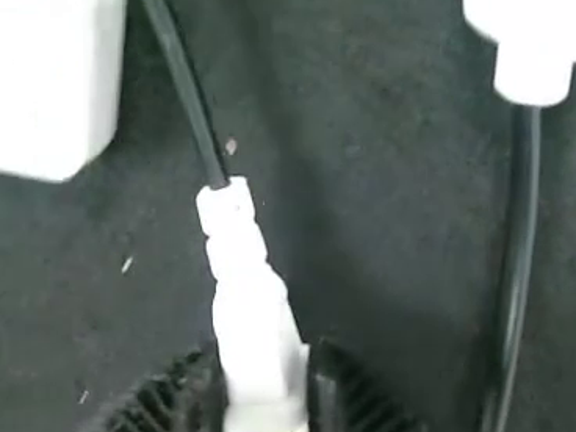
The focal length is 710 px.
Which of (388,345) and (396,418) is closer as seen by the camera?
(396,418)

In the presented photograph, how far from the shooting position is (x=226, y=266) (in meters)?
0.118

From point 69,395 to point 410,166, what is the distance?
8.3 cm

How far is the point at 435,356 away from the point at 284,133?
54mm

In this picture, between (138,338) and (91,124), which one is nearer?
(91,124)

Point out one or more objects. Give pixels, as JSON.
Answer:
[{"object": "black cord", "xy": [169, 43]}]

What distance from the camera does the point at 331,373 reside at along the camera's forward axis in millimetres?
119

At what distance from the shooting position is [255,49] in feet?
0.389

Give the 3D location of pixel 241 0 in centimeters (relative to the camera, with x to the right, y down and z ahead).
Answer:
(-0.7, -3.4, 11.6)

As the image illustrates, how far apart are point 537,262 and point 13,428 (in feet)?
0.365

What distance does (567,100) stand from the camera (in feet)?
0.394

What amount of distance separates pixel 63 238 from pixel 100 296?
0.013 meters

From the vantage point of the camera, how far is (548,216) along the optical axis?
0.418 feet

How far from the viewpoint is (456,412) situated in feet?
0.471

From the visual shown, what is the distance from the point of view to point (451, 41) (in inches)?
4.61

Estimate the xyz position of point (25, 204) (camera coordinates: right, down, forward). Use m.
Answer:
(-0.047, -0.002, 0.130)

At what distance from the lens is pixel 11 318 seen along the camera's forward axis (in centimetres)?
13.9
